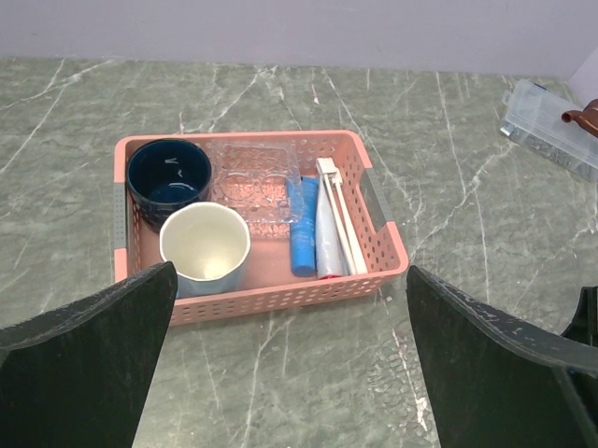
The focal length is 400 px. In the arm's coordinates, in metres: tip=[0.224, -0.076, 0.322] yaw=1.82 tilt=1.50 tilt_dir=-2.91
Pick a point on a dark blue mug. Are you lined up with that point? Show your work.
Dark blue mug: at (168, 170)
Spot straight below the gripper: (230, 417)
Offset right in the picture ≈ -0.105 m
Offset up in the picture ≈ 0.251 m
Picture right, in the arm's axes = (cos(yaw), sin(yaw)) = (cos(1.82), sin(1.82)) = (-0.247, 0.969)
Picture up, in the arm's axes = (-sin(yaw), cos(yaw)) = (-0.969, -0.247)
Move = offset right × picture right + offset up × picture up = -0.105 × (-0.247, 0.969) + 0.251 × (-0.969, -0.247) = (-0.217, -0.164) m
Target = tip + move = (0.224, -0.076) + (-0.217, -0.164) = (0.007, -0.240) m
Distance to move = √((-0.217)² + (-0.164)²) = 0.272 m
Lined up (within 0.02 m)? 0.272 ≥ 0.02, so no
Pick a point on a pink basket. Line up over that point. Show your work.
Pink basket: at (276, 289)
Spot straight below the gripper: (230, 417)
Offset right in the picture ≈ 0.027 m
Offset up in the picture ≈ 0.102 m
Picture right, in the arm's axes = (cos(yaw), sin(yaw)) = (cos(1.82), sin(1.82)) = (-0.247, 0.969)
Picture up, in the arm's axes = (-sin(yaw), cos(yaw)) = (-0.969, -0.247)
Move = offset right × picture right + offset up × picture up = 0.027 × (-0.247, 0.969) + 0.102 × (-0.969, -0.247) = (-0.106, 0.001) m
Target = tip + move = (0.224, -0.076) + (-0.106, 0.001) = (0.118, -0.075) m
Distance to move = √((-0.106)² + 0.001²) = 0.106 m
Lined up already (within 0.02 m)? 0.106 ≥ 0.02, so no
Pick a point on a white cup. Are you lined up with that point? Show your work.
White cup: at (204, 235)
Spot straight below the gripper: (230, 417)
Offset right in the picture ≈ -0.049 m
Offset up in the picture ≈ 0.147 m
Picture right, in the arm's axes = (cos(yaw), sin(yaw)) = (cos(1.82), sin(1.82)) = (-0.247, 0.969)
Picture up, in the arm's axes = (-sin(yaw), cos(yaw)) = (-0.969, -0.247)
Move = offset right × picture right + offset up × picture up = -0.049 × (-0.247, 0.969) + 0.147 × (-0.969, -0.247) = (-0.130, -0.084) m
Target = tip + move = (0.224, -0.076) + (-0.130, -0.084) = (0.094, -0.160) m
Distance to move = √((-0.130)² + (-0.084)²) = 0.155 m
Lined up (within 0.02 m)? 0.155 ≥ 0.02, so no
